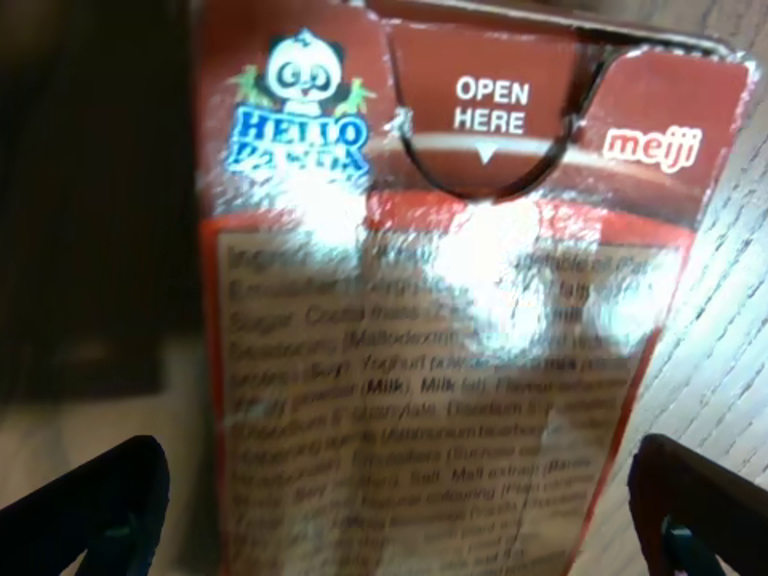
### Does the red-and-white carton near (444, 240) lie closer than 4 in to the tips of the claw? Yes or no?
Yes.

